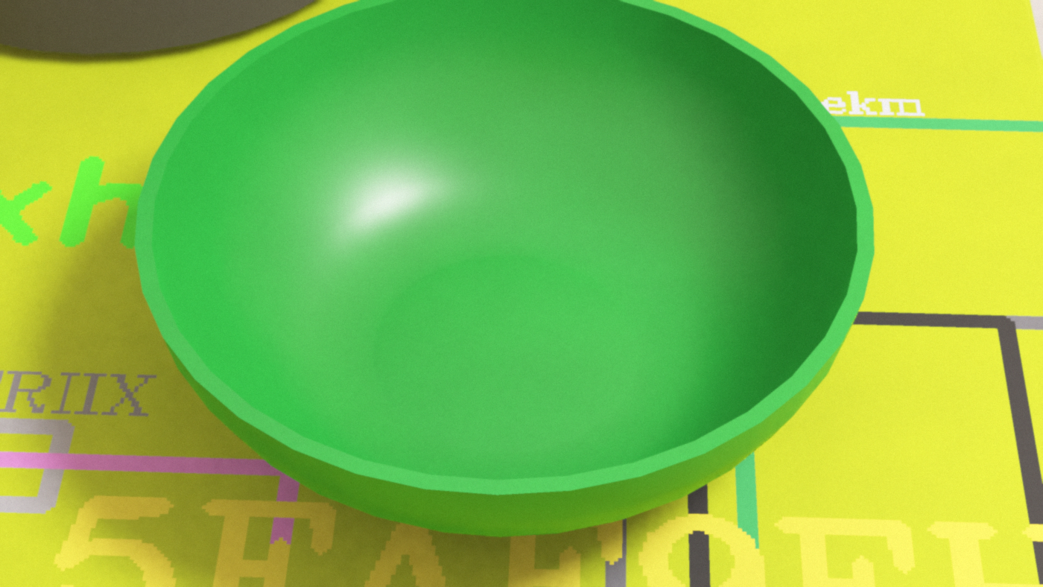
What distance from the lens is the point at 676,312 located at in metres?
0.405

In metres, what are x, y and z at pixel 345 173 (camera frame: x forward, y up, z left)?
(0.417, 0.024, 0.035)

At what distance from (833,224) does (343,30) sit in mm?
105

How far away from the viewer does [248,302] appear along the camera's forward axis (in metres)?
0.393

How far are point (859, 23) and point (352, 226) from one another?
0.443ft

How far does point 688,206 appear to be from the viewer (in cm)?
41.3

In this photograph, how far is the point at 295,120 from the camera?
410 millimetres

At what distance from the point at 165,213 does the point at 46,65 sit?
0.339 ft

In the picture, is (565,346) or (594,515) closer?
(594,515)

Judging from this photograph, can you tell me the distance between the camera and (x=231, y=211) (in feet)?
1.306

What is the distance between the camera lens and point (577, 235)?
420 millimetres

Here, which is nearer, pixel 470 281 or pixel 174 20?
pixel 470 281

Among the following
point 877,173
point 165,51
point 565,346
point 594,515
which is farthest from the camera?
point 165,51

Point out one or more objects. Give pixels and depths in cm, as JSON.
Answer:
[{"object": "bowl", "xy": [504, 256], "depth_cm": 41.6}]

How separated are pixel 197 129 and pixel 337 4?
9.9 centimetres

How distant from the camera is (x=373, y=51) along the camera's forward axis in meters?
0.416

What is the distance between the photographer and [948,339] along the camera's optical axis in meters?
0.406

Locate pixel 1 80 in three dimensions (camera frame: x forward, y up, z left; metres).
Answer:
(0.460, 0.047, 0.116)
